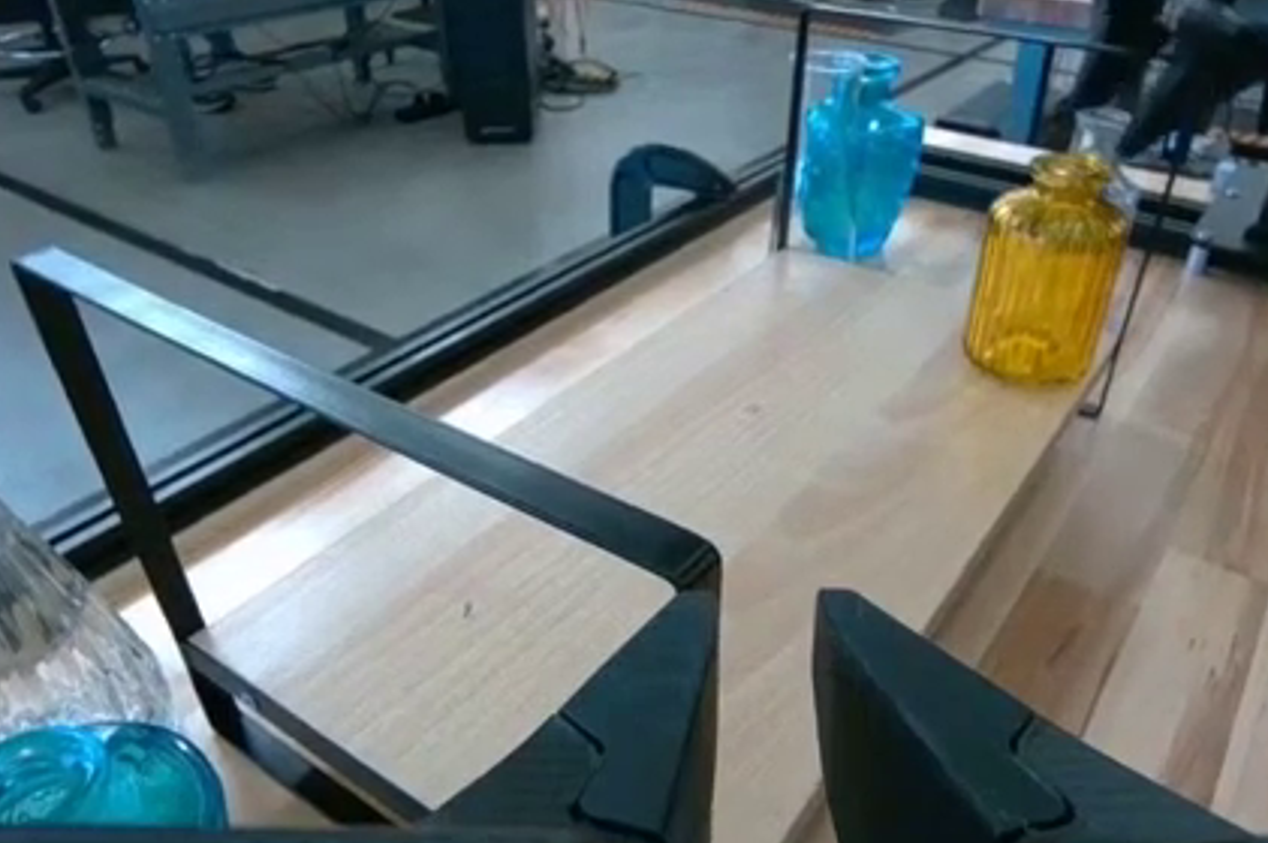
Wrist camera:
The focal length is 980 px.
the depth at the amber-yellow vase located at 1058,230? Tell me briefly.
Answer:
43.1cm, roughly.
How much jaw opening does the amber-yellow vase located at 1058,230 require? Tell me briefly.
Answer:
Something like 5.9cm.
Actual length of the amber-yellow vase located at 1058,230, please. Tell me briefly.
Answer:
Around 10.3cm, longest side.
